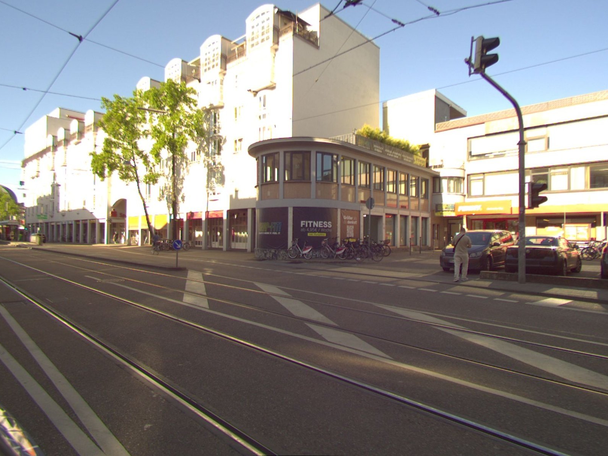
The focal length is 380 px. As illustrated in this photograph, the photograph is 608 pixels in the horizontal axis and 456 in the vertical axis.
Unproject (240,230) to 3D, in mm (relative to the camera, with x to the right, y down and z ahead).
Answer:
(-6082, 236, 36504)

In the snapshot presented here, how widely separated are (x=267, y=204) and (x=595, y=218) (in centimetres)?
2235

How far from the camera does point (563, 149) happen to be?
1086 inches

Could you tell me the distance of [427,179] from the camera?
1213 inches

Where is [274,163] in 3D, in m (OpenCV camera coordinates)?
(-1.93, -4.17, 25.24)

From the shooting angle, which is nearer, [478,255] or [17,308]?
[17,308]

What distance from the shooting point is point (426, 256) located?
25.2m

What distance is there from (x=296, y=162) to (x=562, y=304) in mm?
17859

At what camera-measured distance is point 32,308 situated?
7.59 m

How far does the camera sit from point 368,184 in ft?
80.5

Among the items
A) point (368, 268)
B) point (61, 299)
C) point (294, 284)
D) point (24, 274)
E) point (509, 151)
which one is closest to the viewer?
point (61, 299)

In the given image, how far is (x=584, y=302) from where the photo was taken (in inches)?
378

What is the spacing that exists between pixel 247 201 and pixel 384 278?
18.5 m

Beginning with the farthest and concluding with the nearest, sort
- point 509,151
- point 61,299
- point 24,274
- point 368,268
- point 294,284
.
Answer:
point 509,151 > point 368,268 > point 24,274 > point 294,284 > point 61,299

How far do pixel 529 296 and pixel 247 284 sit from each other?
8.21 m

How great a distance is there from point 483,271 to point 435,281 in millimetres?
2102

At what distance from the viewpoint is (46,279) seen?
12.6 meters

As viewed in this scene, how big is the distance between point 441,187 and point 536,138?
24.6ft

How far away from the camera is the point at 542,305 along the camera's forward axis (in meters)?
9.05

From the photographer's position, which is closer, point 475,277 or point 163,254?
point 475,277

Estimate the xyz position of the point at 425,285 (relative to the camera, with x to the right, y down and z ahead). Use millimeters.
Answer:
(4005, 1838, 12530)

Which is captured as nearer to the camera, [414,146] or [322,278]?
[322,278]

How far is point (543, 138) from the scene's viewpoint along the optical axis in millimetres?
28331
